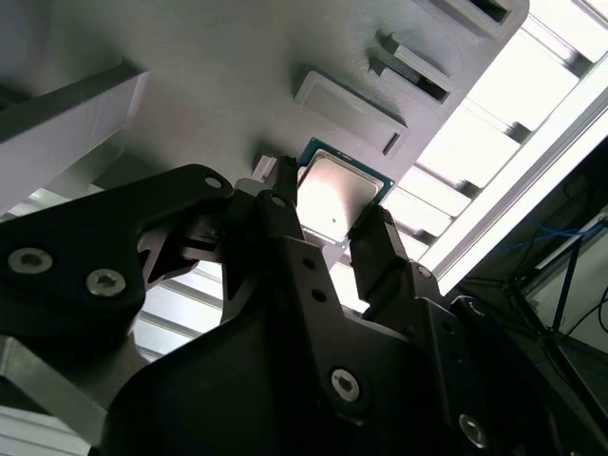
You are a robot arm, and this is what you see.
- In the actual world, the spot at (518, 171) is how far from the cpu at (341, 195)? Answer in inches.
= 5.1
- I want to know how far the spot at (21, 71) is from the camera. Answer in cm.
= 18.4
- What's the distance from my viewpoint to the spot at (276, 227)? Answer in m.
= 0.100
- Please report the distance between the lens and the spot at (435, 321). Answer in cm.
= 9.2
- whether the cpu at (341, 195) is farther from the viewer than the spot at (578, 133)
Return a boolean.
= false
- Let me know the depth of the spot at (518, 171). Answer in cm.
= 21.6
